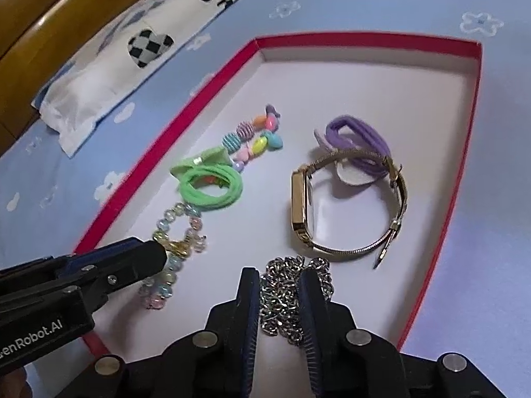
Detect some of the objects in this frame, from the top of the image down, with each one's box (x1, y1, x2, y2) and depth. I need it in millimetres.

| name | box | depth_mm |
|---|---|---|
| colorful bead bracelet | [222, 104, 283, 173] | 235 |
| purple hair tie | [325, 115, 390, 178] | 183 |
| gold wristwatch | [290, 149, 407, 269] | 154 |
| green hair tie | [177, 164, 243, 210] | 212 |
| silver metal chain | [259, 256, 334, 347] | 149 |

